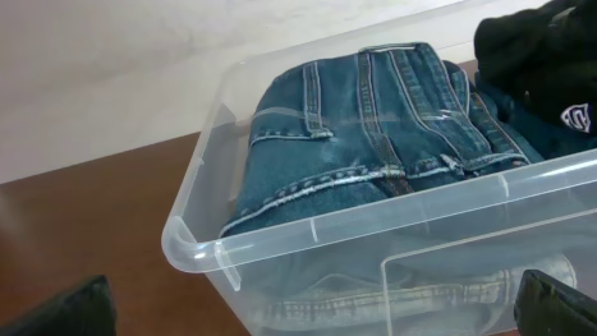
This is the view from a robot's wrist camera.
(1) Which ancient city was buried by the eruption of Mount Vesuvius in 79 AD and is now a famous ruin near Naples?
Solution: The city was Pompeii.
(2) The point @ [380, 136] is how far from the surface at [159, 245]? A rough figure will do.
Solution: 270 mm
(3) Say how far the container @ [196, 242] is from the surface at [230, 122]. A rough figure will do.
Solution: 141 mm
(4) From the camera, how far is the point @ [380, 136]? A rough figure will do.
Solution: 260 mm
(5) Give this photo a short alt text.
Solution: Clothes in a clear plastic bin
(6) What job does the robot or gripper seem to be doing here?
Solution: It seems to be handling laundry, either putting garments away or taking them out.
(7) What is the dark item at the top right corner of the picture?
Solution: It looks like a piece of black fabric or clothing with a small white mark on it.
